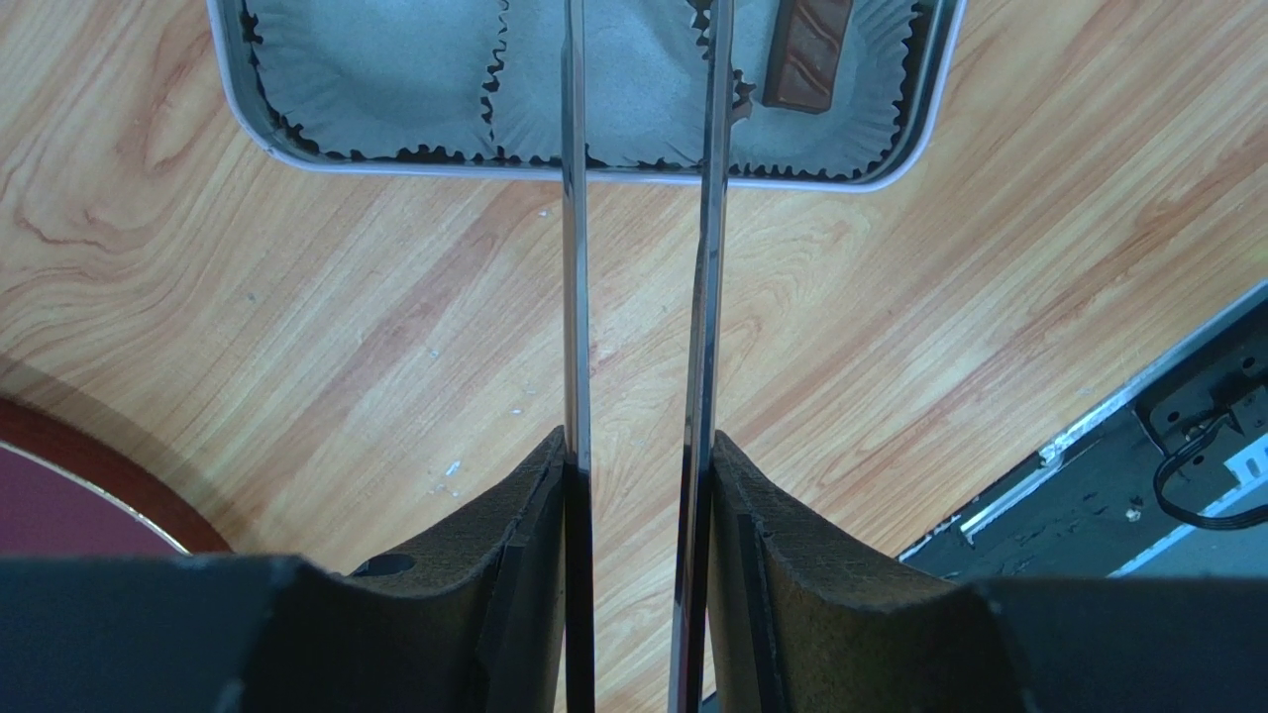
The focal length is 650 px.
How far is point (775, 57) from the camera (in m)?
0.20
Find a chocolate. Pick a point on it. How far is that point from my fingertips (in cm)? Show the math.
Where the fingertips would meet: at (639, 445), depth: about 14.9 cm
Chocolate: at (807, 43), depth: about 19.6 cm
Ahead = object depth - fingertip depth = 19.6 - 14.9 = 4.7 cm
Right of the fingertips: about 5.1 cm
Down from the fingertips: about -11.7 cm
Distance = sqrt(ahead^2 + right^2 + down^2) = sqrt(4.7^2 + 5.1^2 + (-11.7)^2) = 13.6 cm
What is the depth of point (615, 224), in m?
0.23
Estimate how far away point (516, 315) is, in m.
0.24
